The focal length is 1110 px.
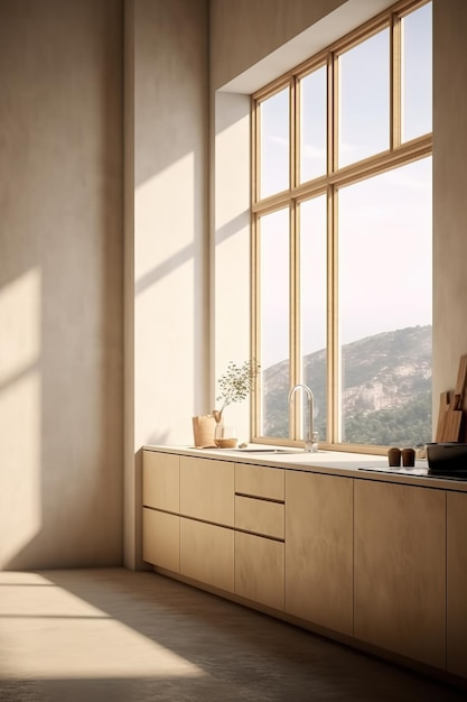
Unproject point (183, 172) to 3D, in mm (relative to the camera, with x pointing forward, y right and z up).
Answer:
(7691, -349, 1237)

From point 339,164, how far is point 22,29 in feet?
8.02

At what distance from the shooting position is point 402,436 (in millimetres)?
5906

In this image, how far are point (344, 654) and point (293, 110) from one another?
3756 millimetres

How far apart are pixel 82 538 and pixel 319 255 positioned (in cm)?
249

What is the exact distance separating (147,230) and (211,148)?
0.77 metres

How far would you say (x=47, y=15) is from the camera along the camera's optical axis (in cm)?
755

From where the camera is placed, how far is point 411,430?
583cm

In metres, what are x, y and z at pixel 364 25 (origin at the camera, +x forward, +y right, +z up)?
(6.35, 0.75, 1.86)

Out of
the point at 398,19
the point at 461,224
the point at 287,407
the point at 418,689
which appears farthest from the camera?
the point at 287,407

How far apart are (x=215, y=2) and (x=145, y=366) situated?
8.49 ft

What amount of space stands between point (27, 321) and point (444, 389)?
128 inches

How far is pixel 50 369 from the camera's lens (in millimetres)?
7449

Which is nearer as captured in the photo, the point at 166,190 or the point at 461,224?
the point at 461,224

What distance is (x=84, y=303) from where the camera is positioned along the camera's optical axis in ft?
24.8

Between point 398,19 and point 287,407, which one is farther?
point 287,407

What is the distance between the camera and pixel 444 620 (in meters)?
4.20

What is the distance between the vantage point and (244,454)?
20.6 feet

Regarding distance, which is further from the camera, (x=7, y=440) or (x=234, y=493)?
(x=7, y=440)

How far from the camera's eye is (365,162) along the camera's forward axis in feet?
20.7

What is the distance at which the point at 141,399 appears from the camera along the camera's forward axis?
7.48m

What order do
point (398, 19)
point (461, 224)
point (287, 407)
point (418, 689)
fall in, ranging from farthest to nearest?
1. point (287, 407)
2. point (398, 19)
3. point (461, 224)
4. point (418, 689)

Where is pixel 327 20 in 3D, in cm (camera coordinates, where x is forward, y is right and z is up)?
(632, 54, 188)
